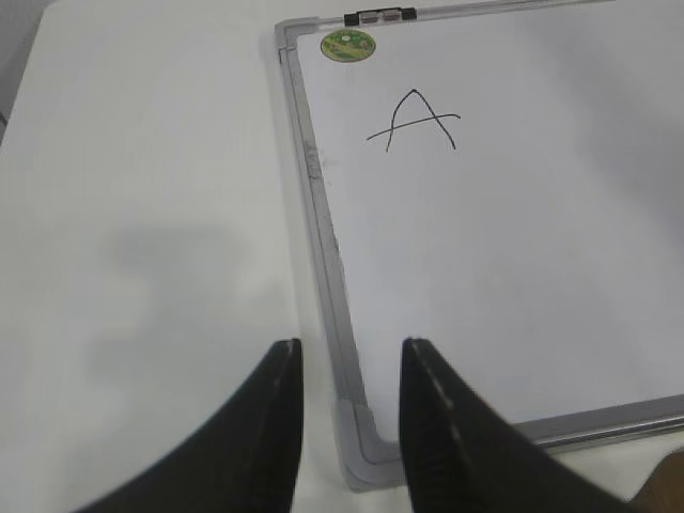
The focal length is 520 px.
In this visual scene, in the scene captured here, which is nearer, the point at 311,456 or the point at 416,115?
the point at 311,456

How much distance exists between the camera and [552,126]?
0.478 meters

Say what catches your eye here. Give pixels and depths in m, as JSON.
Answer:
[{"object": "white table", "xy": [160, 213], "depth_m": 0.419}]

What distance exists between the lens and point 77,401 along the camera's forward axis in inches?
12.98

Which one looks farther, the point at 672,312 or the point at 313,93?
the point at 313,93

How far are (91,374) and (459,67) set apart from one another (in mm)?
423

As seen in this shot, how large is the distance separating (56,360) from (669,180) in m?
0.486

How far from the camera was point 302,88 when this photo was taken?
0.506m

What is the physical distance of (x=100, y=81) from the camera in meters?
0.514

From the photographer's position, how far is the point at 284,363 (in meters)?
0.102

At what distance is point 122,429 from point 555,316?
11.42 inches

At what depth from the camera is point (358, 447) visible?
31.3 centimetres

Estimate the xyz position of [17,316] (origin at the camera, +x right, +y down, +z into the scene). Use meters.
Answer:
(-0.222, 0.053, 0.364)

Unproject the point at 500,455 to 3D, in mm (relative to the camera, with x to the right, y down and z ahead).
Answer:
(22, 30, 74)

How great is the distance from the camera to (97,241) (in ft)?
1.320

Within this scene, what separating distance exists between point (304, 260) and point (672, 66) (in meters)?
0.429

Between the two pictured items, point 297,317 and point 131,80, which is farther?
point 131,80

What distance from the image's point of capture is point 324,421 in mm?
324
